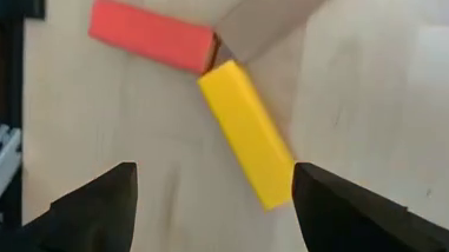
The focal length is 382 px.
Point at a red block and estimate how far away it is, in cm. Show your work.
Position in the image: (152, 34)
Edge pixels: (146, 57), (158, 13)
Apparent span = √((158 - 146)² + (57 - 13)²) = 46 px
Physical span ≈ 2.4 cm
Distance from the camera = focal length × physical span / apparent span = 382 × 2.4 / 46 = 19.9 cm
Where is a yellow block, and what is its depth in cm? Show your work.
Position in the image: (246, 150)
Edge pixels: (216, 68), (288, 201)
Apparent span = √((288 - 216)² + (201 - 68)²) = 151 px
Physical span ≈ 7.4 cm
Distance from the camera = focal length × physical span / apparent span = 382 × 7.4 / 151 = 18.7 cm
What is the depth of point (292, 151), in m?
0.191
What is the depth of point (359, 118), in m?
0.177
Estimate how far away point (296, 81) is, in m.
0.187
